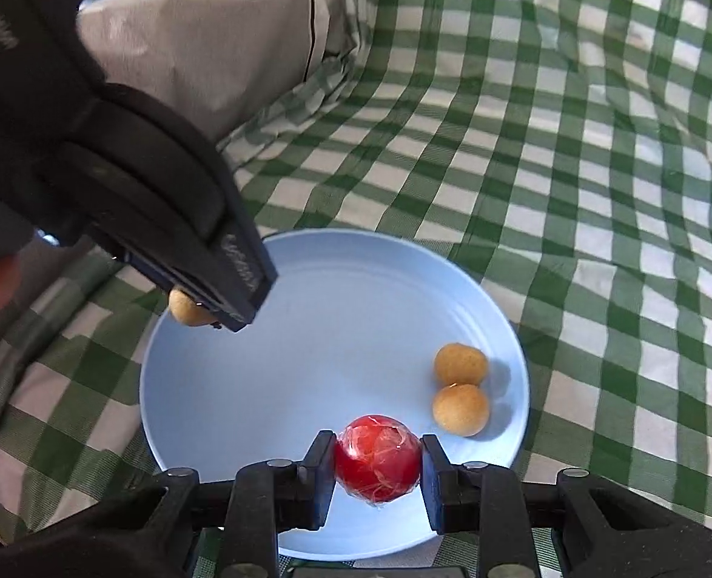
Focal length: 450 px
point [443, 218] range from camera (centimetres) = 34
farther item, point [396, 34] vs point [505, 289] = point [396, 34]
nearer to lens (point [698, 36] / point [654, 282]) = point [654, 282]
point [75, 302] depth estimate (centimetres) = 24
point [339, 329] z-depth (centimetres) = 25
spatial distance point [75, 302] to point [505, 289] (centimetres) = 27
